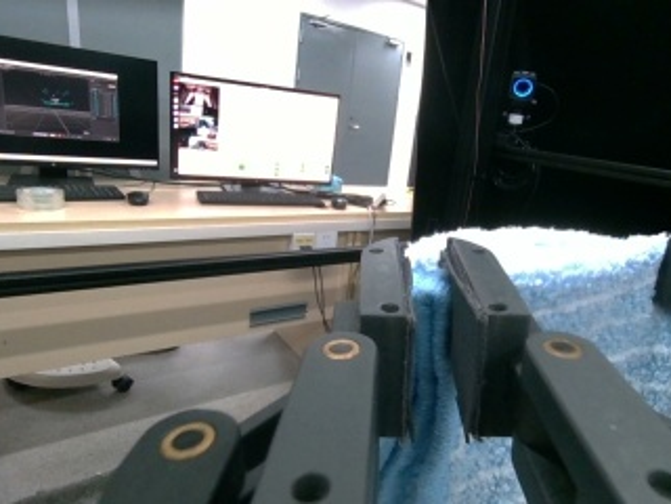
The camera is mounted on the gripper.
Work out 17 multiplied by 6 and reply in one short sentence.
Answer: 17 multiplied by 6 is 102.
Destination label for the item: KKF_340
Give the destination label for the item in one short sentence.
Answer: The destination label is KKF_340.
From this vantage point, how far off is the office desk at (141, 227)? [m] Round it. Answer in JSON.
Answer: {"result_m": 1.3}
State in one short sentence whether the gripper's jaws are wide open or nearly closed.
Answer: The gripper is nearly closed.
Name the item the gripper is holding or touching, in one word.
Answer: Towel
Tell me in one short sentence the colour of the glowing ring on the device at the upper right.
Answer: The glowing ring is blue.
